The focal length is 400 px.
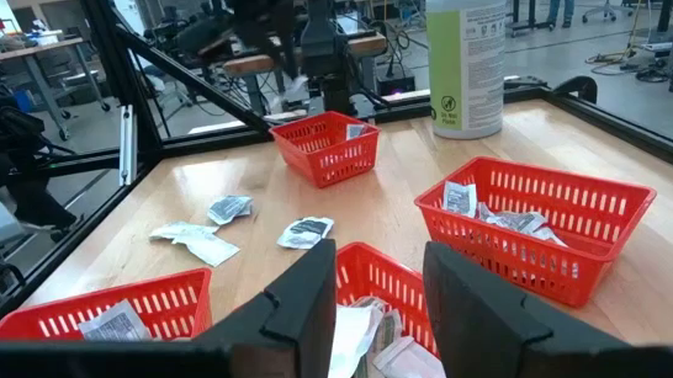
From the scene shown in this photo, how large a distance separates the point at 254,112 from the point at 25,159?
1.343 ft

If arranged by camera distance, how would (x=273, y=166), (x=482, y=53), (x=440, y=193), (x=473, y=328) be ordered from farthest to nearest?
(x=273, y=166) > (x=482, y=53) > (x=440, y=193) > (x=473, y=328)

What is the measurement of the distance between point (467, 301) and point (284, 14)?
438 millimetres

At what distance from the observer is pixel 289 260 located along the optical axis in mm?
400

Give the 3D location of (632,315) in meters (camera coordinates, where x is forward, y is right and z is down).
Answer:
(0.269, 0.206, 0.088)

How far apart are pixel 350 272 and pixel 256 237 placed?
17.5cm

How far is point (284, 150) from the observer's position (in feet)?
1.956

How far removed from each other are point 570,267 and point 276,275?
0.247 metres

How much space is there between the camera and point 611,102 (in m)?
2.208

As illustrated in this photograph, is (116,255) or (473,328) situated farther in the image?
(116,255)

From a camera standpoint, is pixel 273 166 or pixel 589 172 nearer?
pixel 589 172

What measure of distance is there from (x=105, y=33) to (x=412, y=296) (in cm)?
66.5

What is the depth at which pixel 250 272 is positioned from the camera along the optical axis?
1.285ft

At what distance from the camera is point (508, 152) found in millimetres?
539

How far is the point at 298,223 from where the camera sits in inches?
17.89

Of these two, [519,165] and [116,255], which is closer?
[519,165]

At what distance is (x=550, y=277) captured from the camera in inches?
11.49

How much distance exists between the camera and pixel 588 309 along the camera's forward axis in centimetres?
28.1

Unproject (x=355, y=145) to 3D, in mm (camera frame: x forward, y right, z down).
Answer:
(533, 26, -57)

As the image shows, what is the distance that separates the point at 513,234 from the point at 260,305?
0.275 meters

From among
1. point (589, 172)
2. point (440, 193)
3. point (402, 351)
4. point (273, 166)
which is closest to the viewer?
point (402, 351)

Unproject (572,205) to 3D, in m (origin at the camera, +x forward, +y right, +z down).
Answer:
(0.353, 0.211, 0.014)

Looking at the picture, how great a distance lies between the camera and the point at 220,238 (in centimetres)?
45.8
